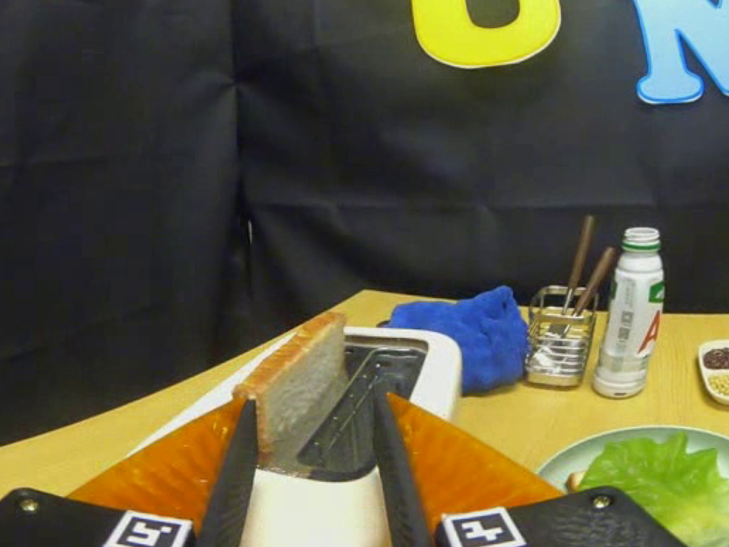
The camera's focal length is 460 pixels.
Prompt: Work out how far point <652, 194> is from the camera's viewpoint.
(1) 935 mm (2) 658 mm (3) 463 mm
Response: 2

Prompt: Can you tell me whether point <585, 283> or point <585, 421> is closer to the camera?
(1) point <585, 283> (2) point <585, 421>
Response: 2

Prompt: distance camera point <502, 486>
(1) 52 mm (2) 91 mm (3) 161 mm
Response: 2

